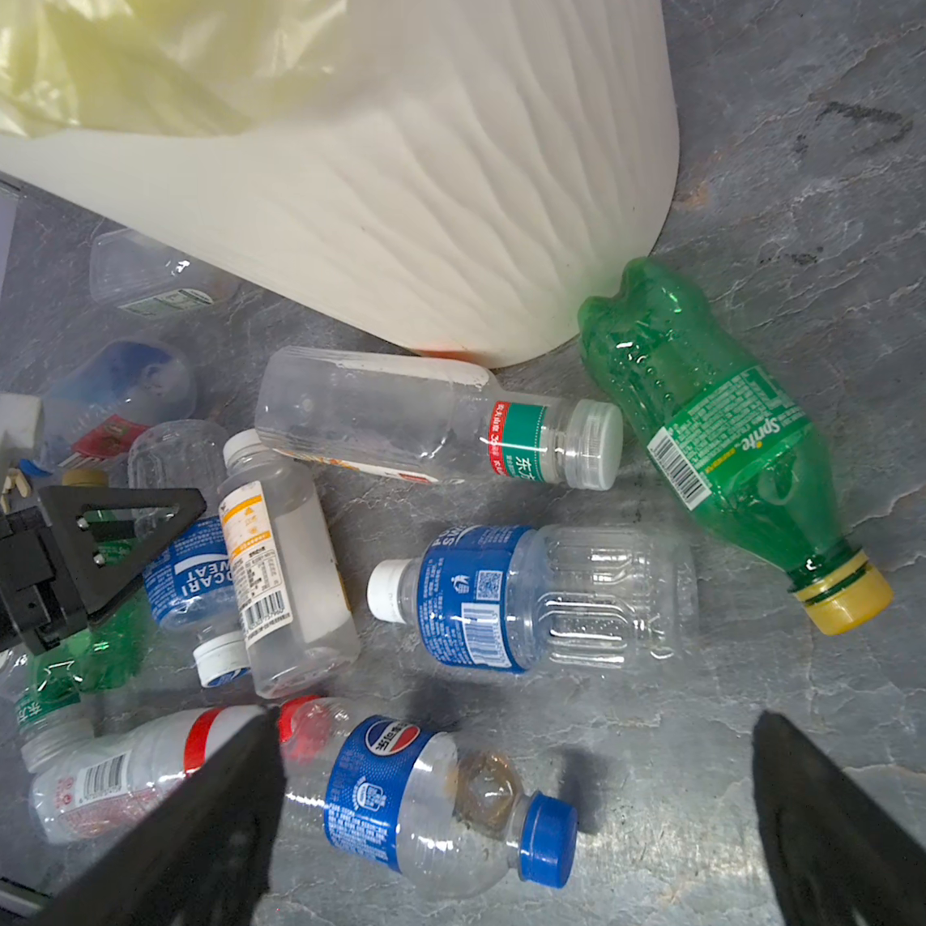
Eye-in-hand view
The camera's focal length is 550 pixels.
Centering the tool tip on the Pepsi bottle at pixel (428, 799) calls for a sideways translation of 0.038m left.
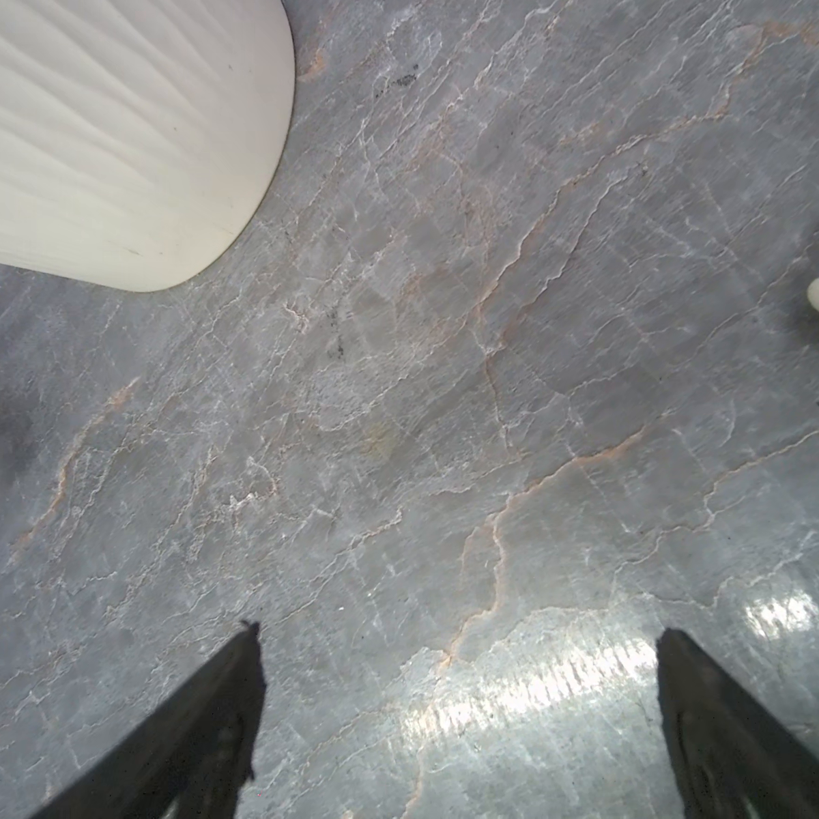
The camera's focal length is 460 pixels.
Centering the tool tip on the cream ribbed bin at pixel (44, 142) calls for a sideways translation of 0.163m left.
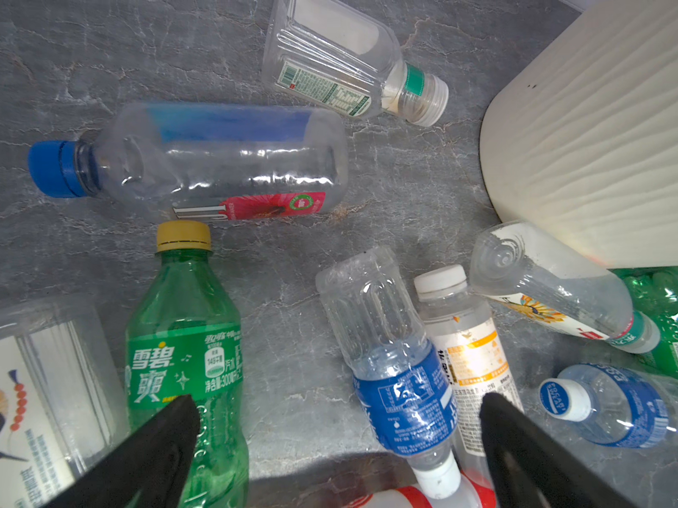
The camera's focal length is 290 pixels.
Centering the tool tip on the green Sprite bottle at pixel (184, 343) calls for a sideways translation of 0.075m left.
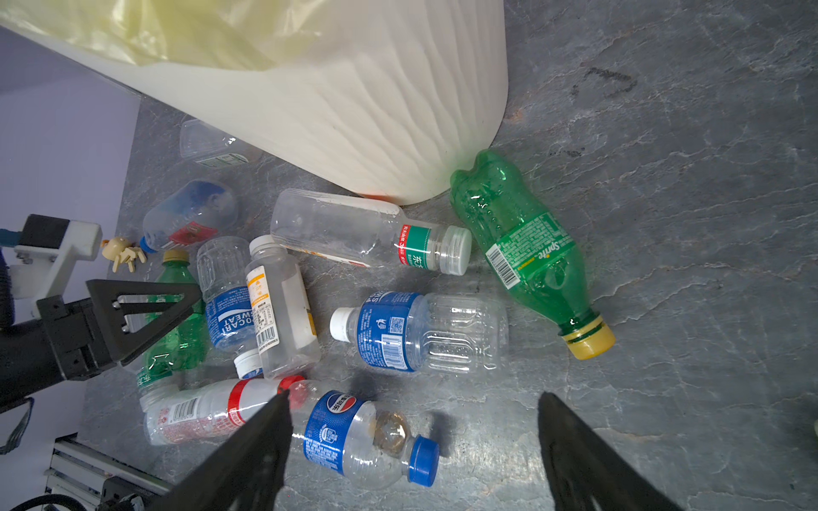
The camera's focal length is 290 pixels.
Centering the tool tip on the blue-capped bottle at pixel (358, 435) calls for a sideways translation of 0.045m left.
